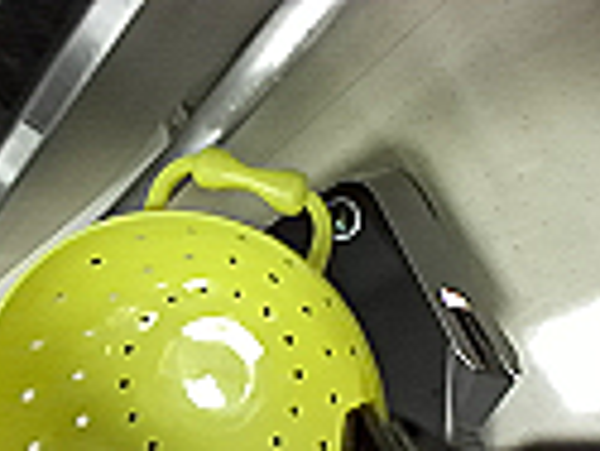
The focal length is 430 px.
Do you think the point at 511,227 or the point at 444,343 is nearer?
the point at 444,343

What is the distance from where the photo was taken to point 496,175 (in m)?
0.735

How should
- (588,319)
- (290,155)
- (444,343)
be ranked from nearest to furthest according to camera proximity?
(444,343) → (588,319) → (290,155)

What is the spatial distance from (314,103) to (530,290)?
1.800 feet

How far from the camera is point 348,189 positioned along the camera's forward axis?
569 mm

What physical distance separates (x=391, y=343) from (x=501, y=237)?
34.3cm

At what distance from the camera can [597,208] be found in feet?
2.180

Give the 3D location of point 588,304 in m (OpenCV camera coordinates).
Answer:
(0.456, 0.126, 0.670)

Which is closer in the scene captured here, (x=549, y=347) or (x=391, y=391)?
(x=391, y=391)

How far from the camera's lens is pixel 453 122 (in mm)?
769

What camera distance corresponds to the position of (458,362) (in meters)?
0.471

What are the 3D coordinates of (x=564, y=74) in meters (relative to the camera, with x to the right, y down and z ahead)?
(0.428, -0.246, 0.686)

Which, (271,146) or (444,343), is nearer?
(444,343)

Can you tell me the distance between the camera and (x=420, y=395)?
48.5cm

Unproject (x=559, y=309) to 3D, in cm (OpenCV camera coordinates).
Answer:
(42.1, 13.7, 68.9)

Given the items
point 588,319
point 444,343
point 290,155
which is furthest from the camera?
point 290,155

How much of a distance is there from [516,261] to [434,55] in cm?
39.8

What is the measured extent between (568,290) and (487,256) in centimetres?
13.3

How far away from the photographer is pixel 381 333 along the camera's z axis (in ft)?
1.711

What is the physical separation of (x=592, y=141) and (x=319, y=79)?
1.692 feet

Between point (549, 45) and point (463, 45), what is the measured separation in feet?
0.453

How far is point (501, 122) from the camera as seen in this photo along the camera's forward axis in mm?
730

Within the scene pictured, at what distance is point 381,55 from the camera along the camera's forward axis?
0.837 metres
